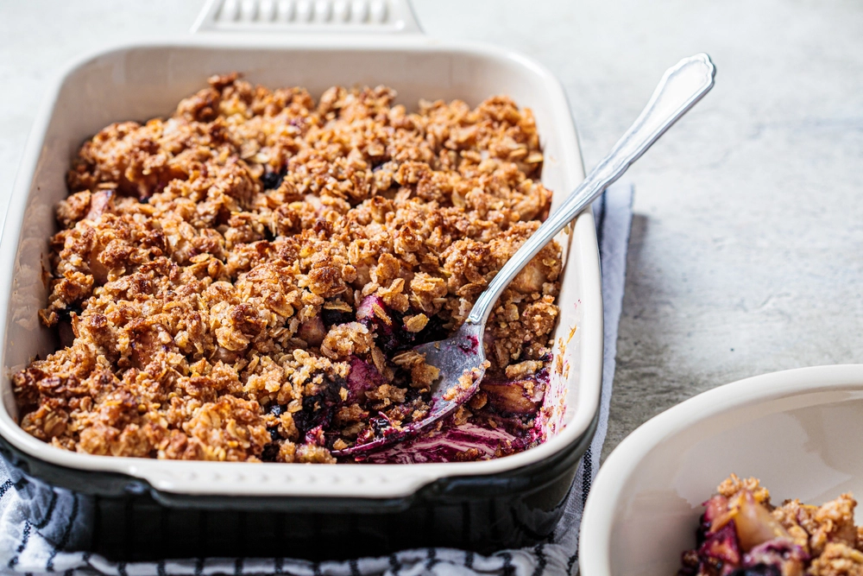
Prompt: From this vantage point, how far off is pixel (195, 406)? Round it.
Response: About 37 cm

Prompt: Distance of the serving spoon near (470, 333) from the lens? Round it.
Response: About 41 cm

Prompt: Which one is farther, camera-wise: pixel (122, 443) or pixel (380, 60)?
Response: Pixel (380, 60)

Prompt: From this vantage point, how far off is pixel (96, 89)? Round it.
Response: About 48 cm

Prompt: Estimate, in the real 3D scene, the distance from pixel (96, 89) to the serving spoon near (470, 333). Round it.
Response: About 18 cm

